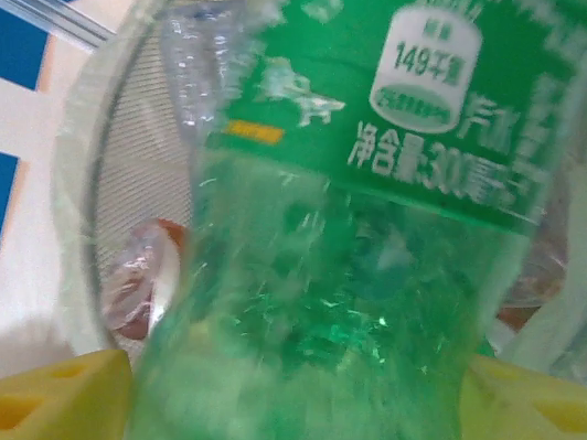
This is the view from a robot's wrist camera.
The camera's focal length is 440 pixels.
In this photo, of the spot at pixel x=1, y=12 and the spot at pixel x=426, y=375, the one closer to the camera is the spot at pixel x=426, y=375.
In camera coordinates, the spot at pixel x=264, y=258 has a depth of 8.2 cm.
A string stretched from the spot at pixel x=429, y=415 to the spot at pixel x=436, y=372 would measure 0.8 cm.
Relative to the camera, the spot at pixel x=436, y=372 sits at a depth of 8.0 cm.
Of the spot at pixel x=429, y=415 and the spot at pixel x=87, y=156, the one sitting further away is the spot at pixel x=87, y=156.
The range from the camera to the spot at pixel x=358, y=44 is 8.4 cm.
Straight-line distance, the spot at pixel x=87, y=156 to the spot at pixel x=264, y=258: 20.5 cm.
